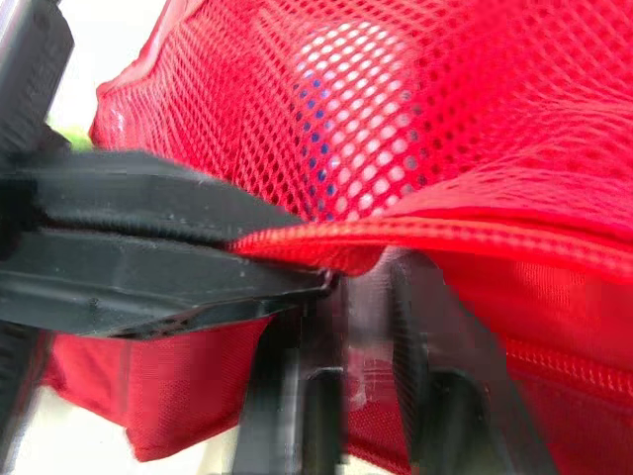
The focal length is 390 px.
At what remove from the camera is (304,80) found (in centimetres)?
12.9

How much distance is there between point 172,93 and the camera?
0.179 meters

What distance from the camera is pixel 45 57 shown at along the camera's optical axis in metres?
0.072

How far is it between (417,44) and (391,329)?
3.49 inches

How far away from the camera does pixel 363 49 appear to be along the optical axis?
0.400ft

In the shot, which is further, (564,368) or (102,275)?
(564,368)

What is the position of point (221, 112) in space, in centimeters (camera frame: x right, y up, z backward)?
(-3.9, 5.0, -15.6)

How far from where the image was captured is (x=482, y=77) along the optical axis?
0.113 m

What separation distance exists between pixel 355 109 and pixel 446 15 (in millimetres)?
43

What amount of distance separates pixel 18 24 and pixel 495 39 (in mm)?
118

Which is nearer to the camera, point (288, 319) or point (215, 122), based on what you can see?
point (288, 319)

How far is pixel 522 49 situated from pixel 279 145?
0.079m

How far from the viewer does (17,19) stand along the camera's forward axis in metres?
0.067

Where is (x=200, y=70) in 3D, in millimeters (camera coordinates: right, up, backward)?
(-52, 73, -169)

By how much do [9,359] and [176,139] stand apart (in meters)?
0.116

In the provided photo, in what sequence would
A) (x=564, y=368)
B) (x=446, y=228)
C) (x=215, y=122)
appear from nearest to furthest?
(x=446, y=228), (x=564, y=368), (x=215, y=122)

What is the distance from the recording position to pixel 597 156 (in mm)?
87

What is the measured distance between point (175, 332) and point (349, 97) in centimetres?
8.5

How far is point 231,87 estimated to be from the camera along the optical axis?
0.505 feet

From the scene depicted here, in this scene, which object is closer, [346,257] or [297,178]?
[346,257]

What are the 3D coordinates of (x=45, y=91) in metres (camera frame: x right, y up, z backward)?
(-0.051, 0.027, -0.071)

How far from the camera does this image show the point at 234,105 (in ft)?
0.494

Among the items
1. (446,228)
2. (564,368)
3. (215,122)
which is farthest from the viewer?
(215,122)
